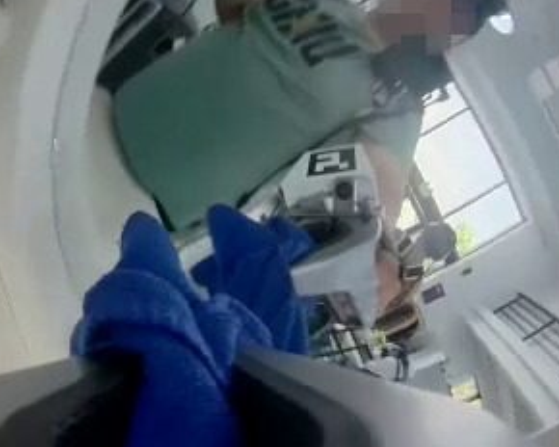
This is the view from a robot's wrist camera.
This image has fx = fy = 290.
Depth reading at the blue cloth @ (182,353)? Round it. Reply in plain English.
Looks like 8 centimetres.

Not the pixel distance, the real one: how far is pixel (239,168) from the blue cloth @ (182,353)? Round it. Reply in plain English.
They're about 55 centimetres apart.

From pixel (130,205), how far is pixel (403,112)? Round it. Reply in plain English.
Best guess: 59 centimetres.

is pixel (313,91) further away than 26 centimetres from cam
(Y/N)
Y.

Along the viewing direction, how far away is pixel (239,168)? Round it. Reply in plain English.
61 centimetres from the camera.

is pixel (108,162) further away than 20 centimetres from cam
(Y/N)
Y.

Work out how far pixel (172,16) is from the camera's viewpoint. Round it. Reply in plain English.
64 centimetres.

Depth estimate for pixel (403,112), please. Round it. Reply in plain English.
Its depth is about 58 centimetres.

